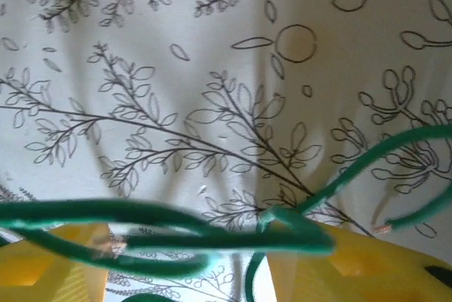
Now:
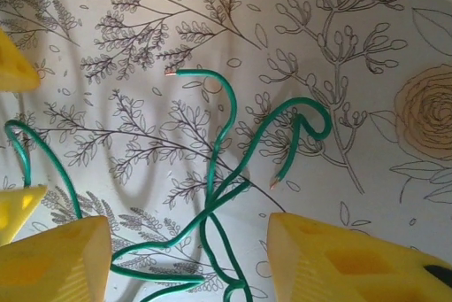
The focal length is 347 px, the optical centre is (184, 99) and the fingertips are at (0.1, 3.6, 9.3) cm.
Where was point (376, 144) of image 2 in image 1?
out of view
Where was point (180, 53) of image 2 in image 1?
out of view
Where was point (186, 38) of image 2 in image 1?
out of view
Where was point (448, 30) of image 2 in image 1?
out of view
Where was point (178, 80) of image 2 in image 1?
[223, 31]
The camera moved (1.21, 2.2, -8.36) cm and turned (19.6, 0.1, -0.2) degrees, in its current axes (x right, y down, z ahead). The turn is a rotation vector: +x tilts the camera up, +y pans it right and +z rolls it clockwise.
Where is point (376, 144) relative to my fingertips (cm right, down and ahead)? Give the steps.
In image 1: out of view, so can't triangulate
Depth ≈ 14.6 cm
Right of the camera = (x - centre x) × depth / focal length = (376 - 184) × 14.6 / 347 = 8.1 cm
Down from the camera = (y - centre y) × depth / focal length = (144 - 99) × 14.6 / 347 = 1.9 cm
From the fingertips = (right, down, depth) - fingertips = (8.1, 1.9, 14.6) - (0.1, 3.6, 9.3) = (8.0, -1.7, 5.3) cm
Between the fingers? no
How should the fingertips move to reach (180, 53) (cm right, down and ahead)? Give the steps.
In image 1: out of view, so can't triangulate
Depth ≈ 16.5 cm
Right of the camera = (x - centre x) × depth / focal length = (180 - 184) × 16.5 / 347 = -0.2 cm
Down from the camera = (y - centre y) × depth / focal length = (53 - 99) × 16.5 / 347 = -2.2 cm
From the fingertips = (right, down, depth) - fingertips = (-0.2, -2.2, 16.5) - (0.1, 3.6, 9.3) = (-0.3, -5.8, 7.2) cm
Between the fingers? no
